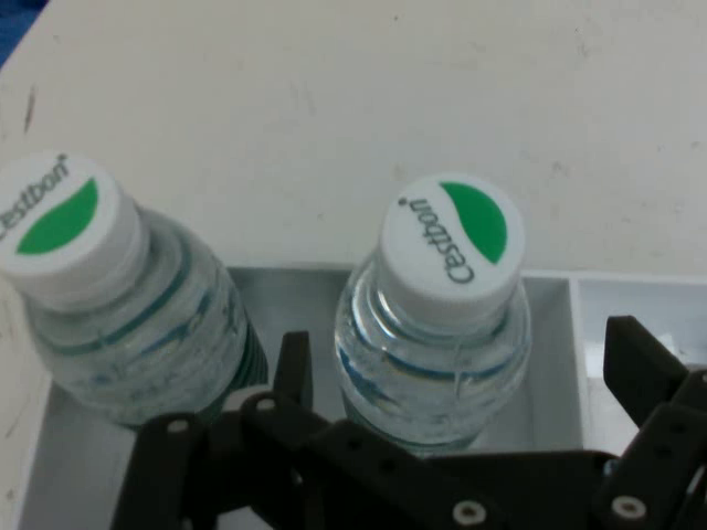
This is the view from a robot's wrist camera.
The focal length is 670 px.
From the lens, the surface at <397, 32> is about 0.403 m away.
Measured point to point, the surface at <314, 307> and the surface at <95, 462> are 0.113 m apart.
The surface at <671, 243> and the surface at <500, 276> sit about 0.246 m from each other.
